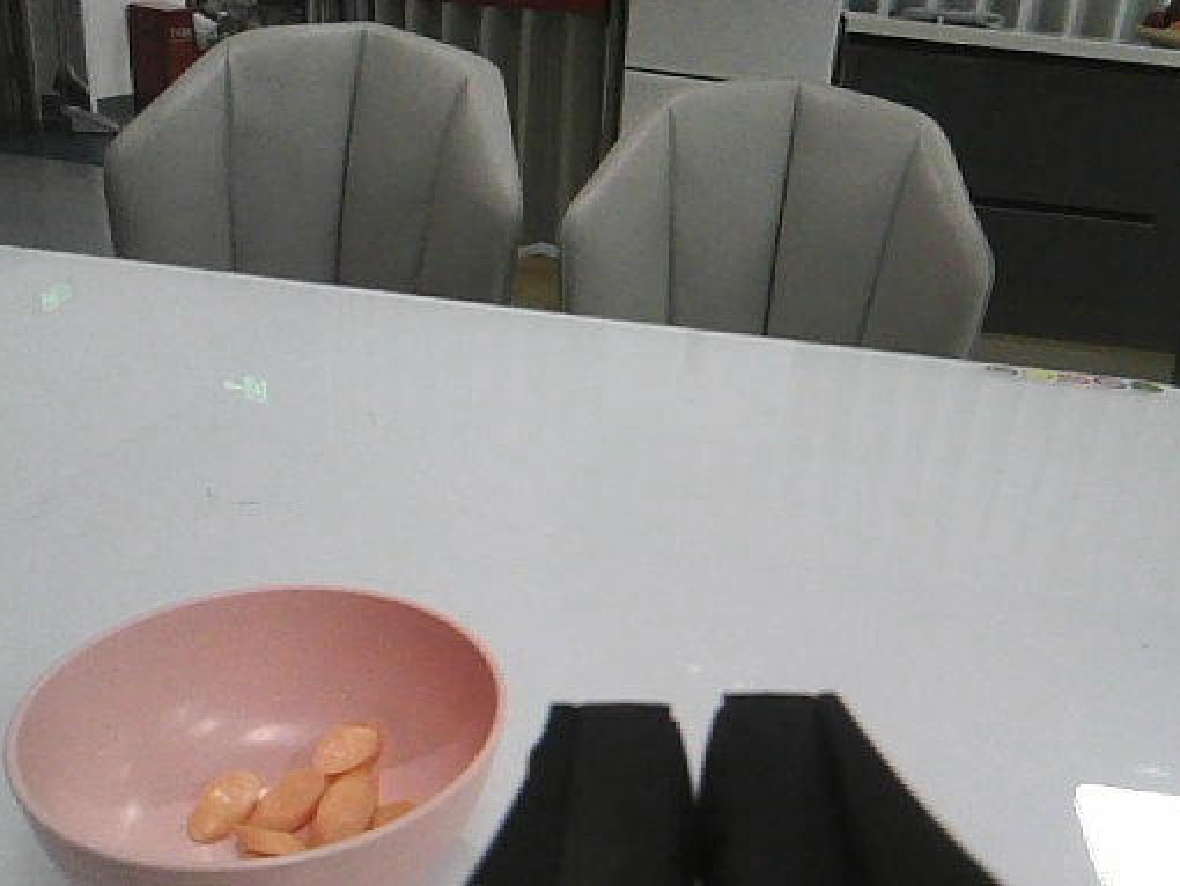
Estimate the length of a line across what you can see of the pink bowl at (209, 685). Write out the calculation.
Real span ≈ 13.6 cm
Opposite edges: (41, 838), (499, 685)
Span in the image = √((499 − 41)² + (838 − 685)²) = 483 px
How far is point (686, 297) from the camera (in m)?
1.381
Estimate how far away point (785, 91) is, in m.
1.387
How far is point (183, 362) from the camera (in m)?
0.755
